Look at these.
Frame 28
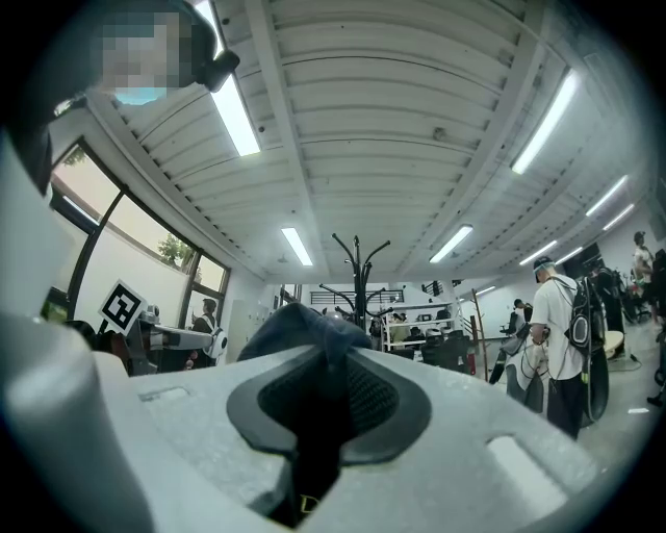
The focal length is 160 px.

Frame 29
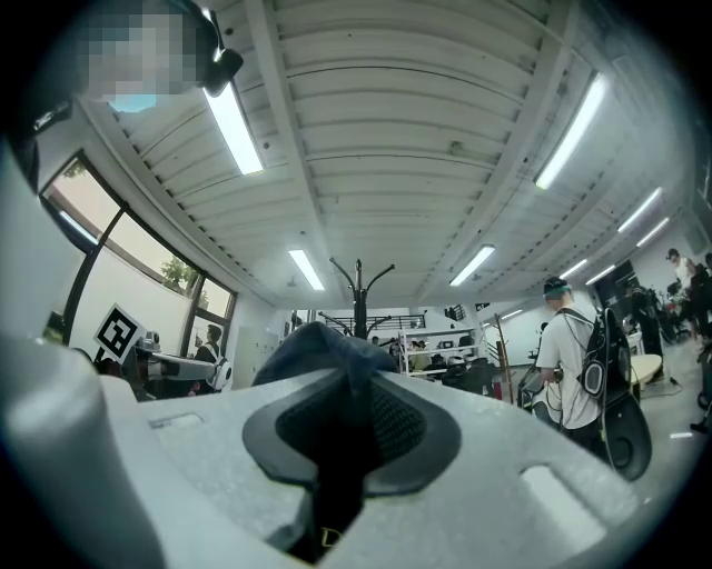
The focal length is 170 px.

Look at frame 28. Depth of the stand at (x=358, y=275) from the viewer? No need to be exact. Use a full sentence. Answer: The range from the camera to the stand at (x=358, y=275) is 2 ft.
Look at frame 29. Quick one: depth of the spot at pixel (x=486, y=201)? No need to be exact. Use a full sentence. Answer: In camera coordinates, the spot at pixel (x=486, y=201) has a depth of 5 ft.
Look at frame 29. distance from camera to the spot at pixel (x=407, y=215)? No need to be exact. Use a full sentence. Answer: The spot at pixel (x=407, y=215) has a depth from the camera of 6 ft.
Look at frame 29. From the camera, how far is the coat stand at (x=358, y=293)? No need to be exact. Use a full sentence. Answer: Relative to the camera, the coat stand at (x=358, y=293) sits at a depth of 2 ft.
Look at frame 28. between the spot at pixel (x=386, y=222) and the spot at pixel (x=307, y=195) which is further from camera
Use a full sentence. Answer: Out of the spot at pixel (x=386, y=222) and the spot at pixel (x=307, y=195), the one further from the camera is the spot at pixel (x=386, y=222).
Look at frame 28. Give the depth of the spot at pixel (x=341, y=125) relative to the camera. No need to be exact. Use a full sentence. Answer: The distance between the lens and the spot at pixel (x=341, y=125) is 4 ft.
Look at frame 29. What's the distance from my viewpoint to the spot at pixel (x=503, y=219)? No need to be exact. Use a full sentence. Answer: Relative to the camera, the spot at pixel (x=503, y=219) sits at a depth of 6 ft.
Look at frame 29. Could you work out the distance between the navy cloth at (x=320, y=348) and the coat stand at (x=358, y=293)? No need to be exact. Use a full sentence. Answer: In the real scene, the navy cloth at (x=320, y=348) and the coat stand at (x=358, y=293) are separated by 2 ft, point to point.
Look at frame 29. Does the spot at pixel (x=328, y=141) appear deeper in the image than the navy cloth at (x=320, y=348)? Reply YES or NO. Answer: YES
